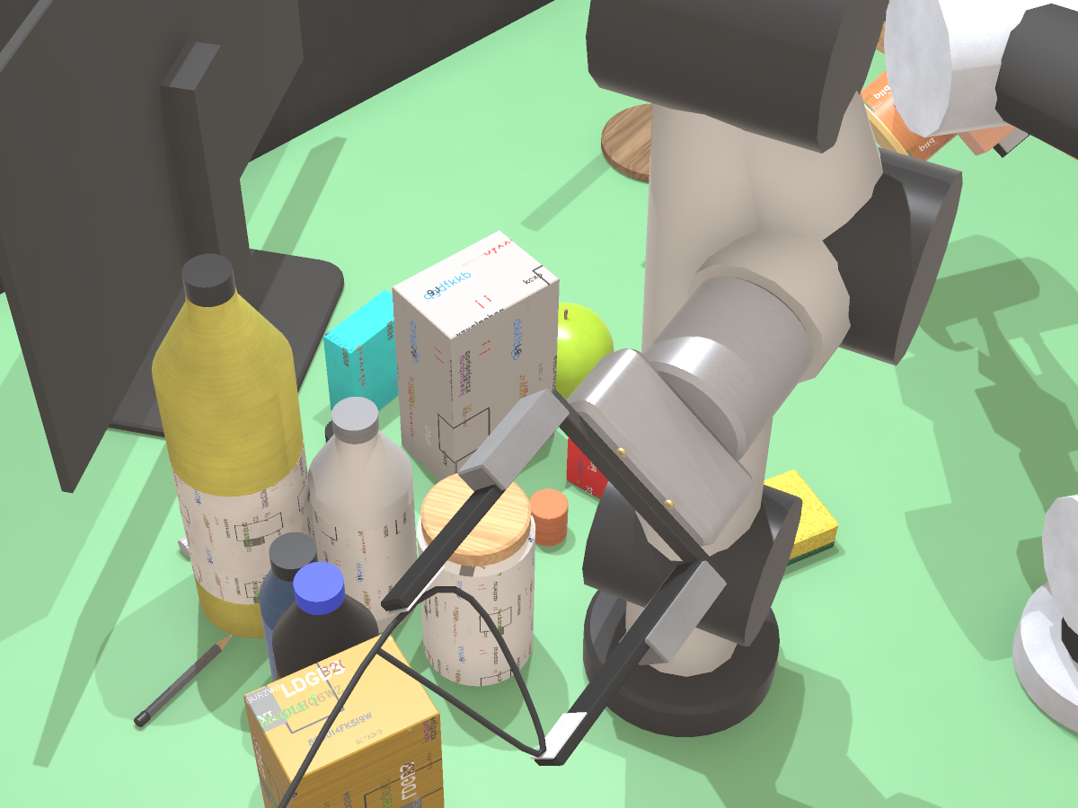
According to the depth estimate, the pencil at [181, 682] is 1.19 meters from the camera.
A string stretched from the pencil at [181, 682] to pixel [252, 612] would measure 0.07 meters.
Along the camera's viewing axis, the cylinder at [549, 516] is 1.26 meters out.
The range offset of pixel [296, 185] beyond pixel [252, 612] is 0.37 meters.
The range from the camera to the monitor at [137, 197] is 1.20 meters.
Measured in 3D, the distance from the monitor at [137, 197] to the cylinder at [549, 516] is 0.37 meters.
